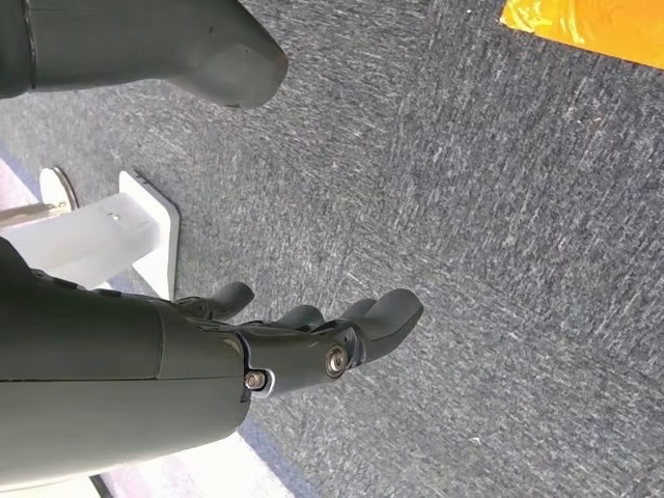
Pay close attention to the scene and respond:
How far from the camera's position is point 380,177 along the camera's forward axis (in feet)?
2.381

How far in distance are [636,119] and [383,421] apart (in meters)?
0.645

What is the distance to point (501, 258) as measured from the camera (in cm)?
63.6

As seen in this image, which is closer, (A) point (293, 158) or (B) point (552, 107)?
(B) point (552, 107)

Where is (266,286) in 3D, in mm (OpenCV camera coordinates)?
(-151, 86, 1005)

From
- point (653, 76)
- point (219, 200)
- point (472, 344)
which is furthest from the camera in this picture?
point (219, 200)

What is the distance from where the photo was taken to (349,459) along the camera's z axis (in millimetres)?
977

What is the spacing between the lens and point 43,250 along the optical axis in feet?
3.368

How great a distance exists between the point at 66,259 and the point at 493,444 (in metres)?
0.993

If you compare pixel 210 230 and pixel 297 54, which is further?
pixel 210 230

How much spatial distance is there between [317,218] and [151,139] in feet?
1.951

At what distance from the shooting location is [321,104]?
759 millimetres

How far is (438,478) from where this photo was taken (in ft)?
2.707

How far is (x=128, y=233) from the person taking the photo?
1.146 m

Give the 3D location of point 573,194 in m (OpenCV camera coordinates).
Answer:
(0.285, -0.065, 0.557)

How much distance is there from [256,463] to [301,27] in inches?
44.64

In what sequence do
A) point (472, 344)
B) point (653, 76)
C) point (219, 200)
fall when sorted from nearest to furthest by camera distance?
point (653, 76) → point (472, 344) → point (219, 200)

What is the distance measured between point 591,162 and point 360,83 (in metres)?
0.339

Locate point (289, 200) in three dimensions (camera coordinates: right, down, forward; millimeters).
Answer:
(-84, -95, 875)

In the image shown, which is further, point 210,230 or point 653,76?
point 210,230

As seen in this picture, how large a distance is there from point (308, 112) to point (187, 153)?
416 millimetres

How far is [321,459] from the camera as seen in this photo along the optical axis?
3.439 ft

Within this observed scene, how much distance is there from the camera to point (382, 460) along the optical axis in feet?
2.975
